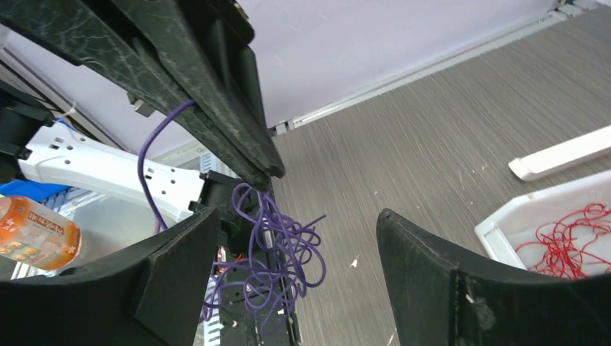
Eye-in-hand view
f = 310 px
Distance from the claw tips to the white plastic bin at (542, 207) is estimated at 348 mm.
